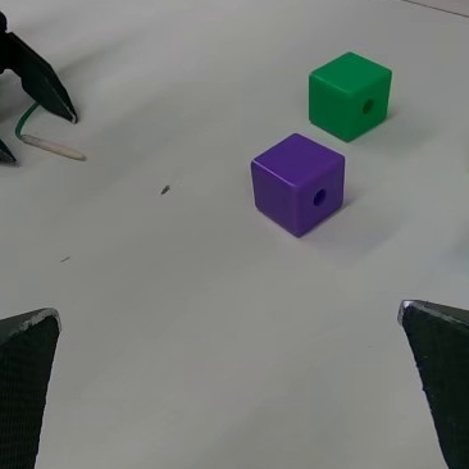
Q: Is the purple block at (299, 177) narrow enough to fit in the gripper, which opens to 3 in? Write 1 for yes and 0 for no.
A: 1
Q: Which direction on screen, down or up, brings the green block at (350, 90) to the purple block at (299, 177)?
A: down
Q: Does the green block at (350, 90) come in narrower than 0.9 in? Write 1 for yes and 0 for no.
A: 0
